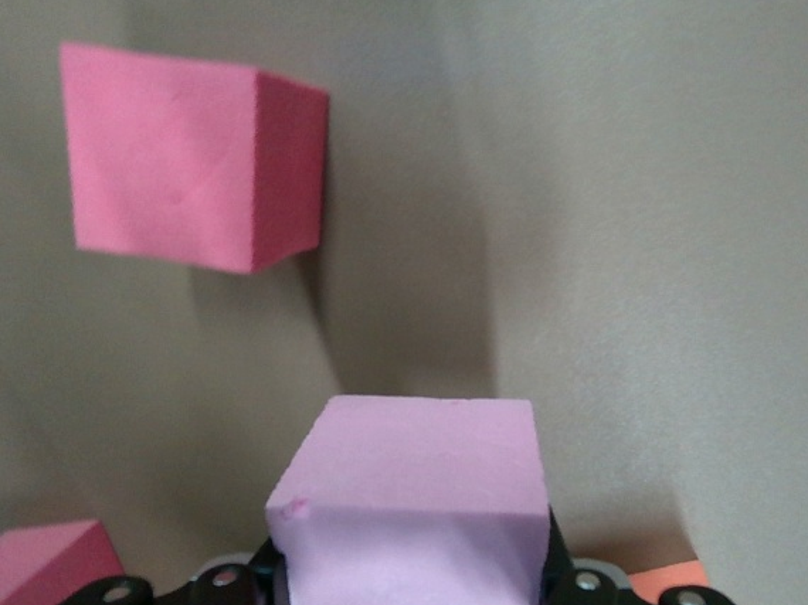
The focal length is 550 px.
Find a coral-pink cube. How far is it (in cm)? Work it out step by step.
Position in the image: (184, 155)
Edge pixels: (174, 261), (200, 61)
Span in the image = √((200 - 174)² + (261 - 61)²) = 202 px
True span ≈ 5.9 cm
Depth = focal length · true span / span in the image = 550 · 5.9 / 202 = 16.1 cm
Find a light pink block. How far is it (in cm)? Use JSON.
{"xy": [420, 544], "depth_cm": 11.8}
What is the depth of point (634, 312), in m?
0.218
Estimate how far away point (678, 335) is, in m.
0.219
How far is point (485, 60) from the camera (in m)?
0.198
